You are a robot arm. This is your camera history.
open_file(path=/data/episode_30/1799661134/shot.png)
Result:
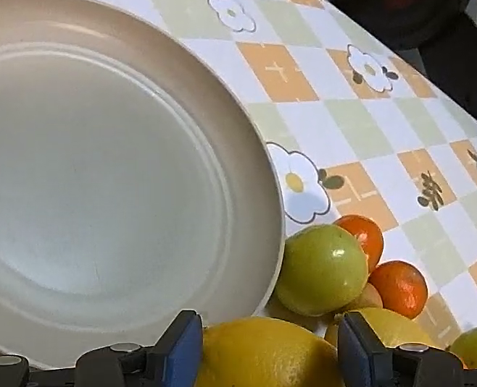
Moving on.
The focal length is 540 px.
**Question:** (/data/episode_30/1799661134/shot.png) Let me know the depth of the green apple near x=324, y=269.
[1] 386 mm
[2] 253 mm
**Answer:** 2

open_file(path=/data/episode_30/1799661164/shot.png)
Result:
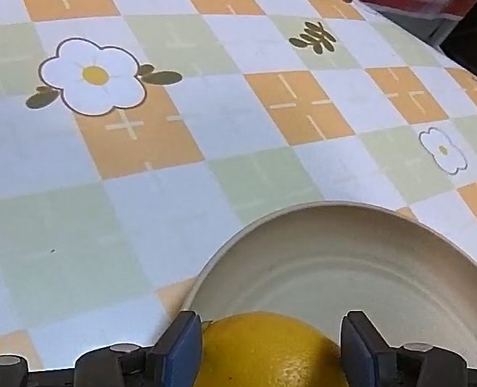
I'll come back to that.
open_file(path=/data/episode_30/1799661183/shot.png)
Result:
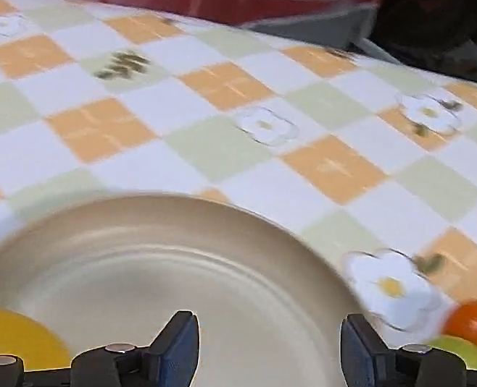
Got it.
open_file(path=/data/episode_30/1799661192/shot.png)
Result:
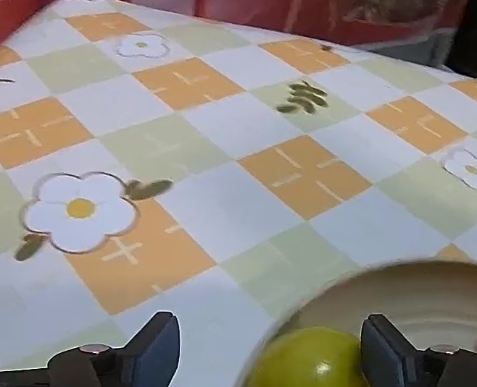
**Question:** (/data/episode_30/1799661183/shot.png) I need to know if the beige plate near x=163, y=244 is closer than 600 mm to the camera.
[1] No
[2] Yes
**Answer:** 2

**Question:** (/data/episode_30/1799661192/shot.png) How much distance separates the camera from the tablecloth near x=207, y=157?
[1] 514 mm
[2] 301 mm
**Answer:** 2

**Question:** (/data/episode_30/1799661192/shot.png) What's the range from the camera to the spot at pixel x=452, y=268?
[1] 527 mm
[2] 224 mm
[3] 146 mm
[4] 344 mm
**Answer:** 2

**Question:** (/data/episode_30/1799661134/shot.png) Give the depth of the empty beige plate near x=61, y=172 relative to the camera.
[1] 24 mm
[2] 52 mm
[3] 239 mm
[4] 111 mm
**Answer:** 3

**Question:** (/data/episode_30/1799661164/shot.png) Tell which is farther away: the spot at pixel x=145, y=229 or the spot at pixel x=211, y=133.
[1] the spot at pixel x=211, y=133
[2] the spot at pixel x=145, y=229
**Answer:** 1

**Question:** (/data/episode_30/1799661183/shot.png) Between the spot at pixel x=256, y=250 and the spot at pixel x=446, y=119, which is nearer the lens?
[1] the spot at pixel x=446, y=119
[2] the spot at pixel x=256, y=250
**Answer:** 2

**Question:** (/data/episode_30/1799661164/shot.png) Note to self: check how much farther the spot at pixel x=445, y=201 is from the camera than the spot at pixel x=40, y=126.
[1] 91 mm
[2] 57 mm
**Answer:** 1

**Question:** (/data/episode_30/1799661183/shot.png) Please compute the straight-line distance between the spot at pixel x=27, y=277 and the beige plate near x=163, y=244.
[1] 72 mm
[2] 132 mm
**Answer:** 1

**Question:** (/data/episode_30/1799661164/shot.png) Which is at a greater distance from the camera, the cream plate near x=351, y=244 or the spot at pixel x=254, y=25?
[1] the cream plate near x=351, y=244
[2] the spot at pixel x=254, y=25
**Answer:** 2

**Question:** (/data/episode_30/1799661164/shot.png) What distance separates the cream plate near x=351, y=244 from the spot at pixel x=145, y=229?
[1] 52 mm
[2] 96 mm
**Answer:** 2

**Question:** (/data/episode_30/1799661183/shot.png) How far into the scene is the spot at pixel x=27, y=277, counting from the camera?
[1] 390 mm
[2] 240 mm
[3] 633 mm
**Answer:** 2

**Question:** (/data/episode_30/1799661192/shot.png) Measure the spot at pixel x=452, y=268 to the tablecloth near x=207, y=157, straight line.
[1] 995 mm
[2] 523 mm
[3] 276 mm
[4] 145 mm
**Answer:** 4

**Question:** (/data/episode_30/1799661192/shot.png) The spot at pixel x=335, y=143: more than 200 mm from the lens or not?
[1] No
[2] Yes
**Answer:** 2

